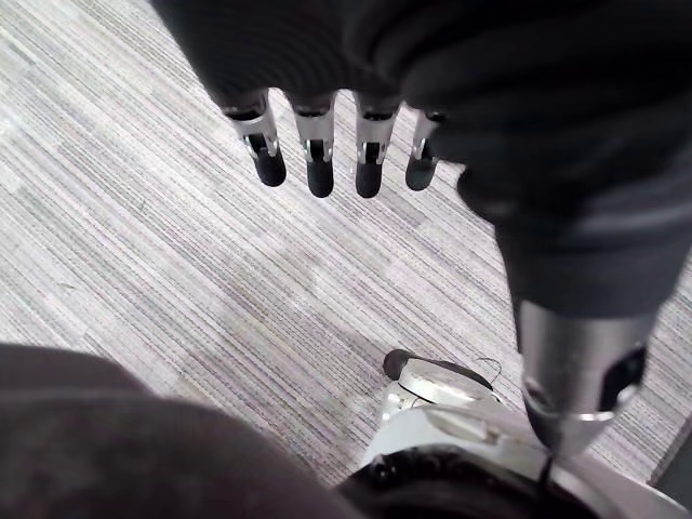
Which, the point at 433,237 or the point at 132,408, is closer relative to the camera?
the point at 132,408

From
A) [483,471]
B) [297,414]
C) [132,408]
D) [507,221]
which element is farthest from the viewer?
[297,414]

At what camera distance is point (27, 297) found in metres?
0.554

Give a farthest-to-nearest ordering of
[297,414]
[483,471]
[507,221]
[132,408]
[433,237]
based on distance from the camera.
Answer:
[433,237]
[297,414]
[483,471]
[132,408]
[507,221]

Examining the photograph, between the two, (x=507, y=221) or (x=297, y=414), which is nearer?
(x=507, y=221)

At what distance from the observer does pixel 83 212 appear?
57.5 cm

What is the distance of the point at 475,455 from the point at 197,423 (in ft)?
0.325

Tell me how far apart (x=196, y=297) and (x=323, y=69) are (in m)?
0.553

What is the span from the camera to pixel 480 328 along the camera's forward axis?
0.549 m

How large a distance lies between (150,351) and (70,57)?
573mm

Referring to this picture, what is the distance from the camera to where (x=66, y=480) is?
0.067 meters

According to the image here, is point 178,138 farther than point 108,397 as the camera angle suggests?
Yes

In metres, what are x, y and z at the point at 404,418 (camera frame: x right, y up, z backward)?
(0.024, -0.075, -0.164)

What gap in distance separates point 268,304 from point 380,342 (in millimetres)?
197

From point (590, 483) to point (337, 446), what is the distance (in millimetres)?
467

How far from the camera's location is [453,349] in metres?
0.542

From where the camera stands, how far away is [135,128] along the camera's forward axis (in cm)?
59.6

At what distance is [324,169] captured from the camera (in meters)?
0.173

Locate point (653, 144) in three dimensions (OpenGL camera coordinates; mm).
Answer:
(45, 19, -50)

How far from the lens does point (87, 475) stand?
0.226 ft

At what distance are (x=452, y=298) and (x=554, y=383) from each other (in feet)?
1.588

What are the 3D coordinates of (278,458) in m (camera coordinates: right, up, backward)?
(-0.021, -0.052, -0.089)

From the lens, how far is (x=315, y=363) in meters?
0.536
